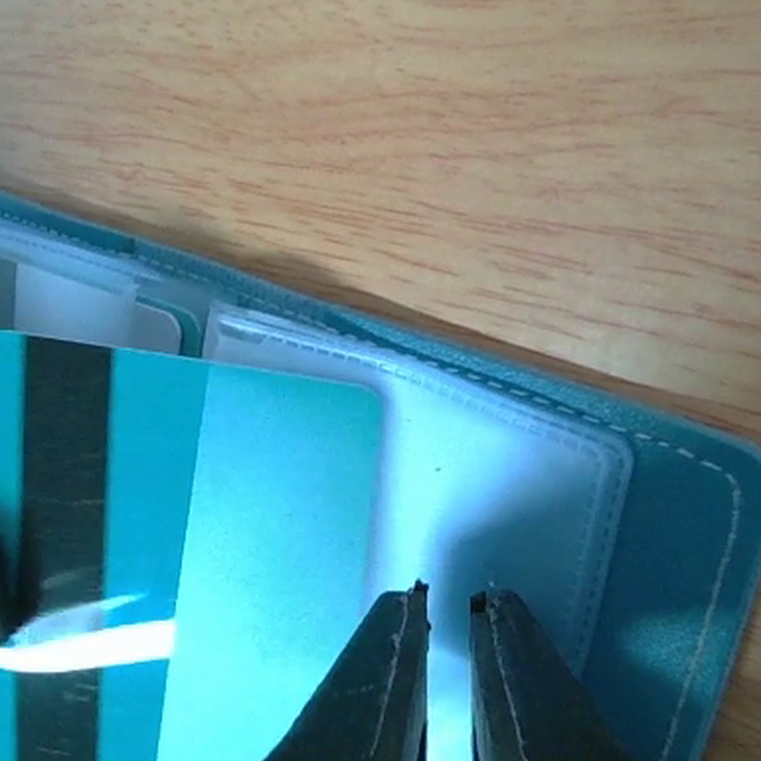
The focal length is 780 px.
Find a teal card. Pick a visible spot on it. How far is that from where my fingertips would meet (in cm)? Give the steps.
Where the fingertips would meet: pixel (449, 633), depth: about 9.5 cm
Teal card: pixel (194, 491), depth: about 10.5 cm
Forward = object depth - fingertip depth = 10.5 - 9.5 = 1.0 cm
Right of the fingertips: about -3.5 cm
Down from the fingertips: about -1.6 cm
Straight-line distance = sqrt(forward^2 + right^2 + down^2) = sqrt(1.0^2 + (-3.5)^2 + (-1.6)^2) = 4.0 cm
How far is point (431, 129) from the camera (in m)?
0.091
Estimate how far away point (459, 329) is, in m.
0.095
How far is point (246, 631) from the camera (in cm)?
10.8
